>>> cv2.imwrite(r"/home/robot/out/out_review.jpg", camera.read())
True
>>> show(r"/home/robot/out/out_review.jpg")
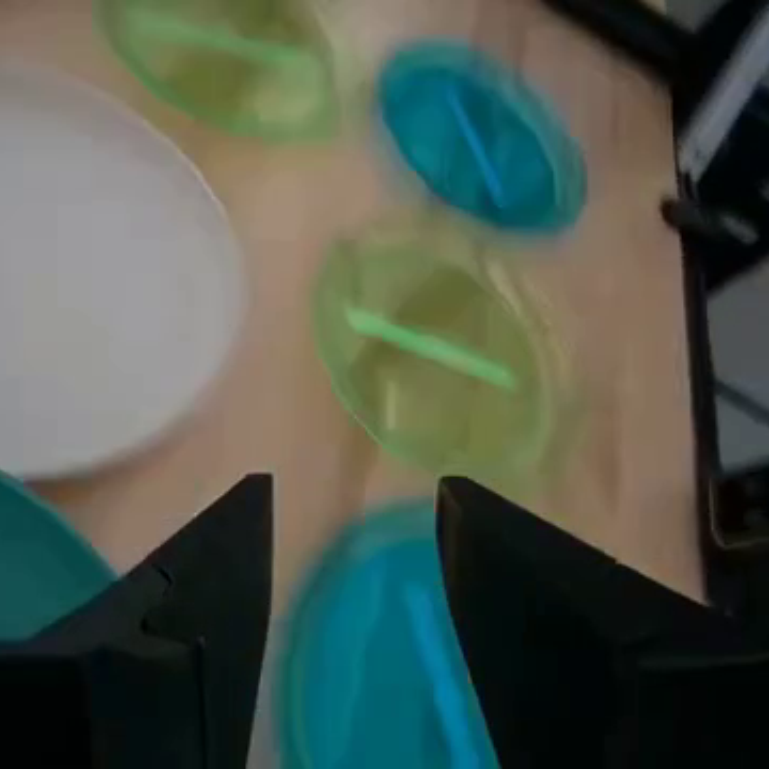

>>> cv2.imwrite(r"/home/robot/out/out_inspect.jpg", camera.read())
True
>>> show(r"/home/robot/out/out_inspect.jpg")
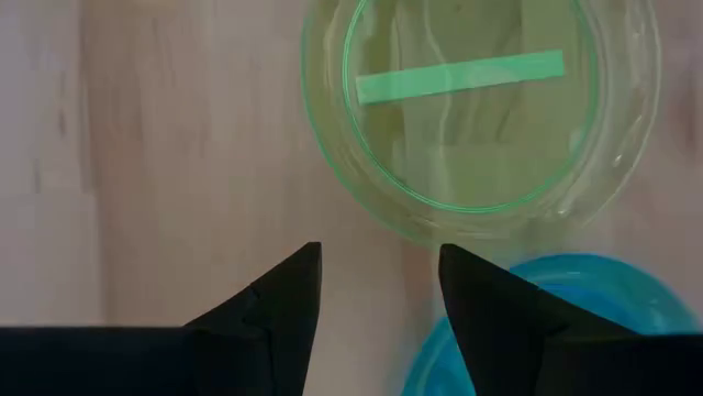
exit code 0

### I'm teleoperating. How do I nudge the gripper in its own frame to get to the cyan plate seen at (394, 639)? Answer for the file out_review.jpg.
Right 26 millimetres; down 130 millimetres; forward 126 millimetres.

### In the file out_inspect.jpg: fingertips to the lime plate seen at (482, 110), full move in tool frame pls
Right 47 millimetres; up 39 millimetres; forward 67 millimetres.

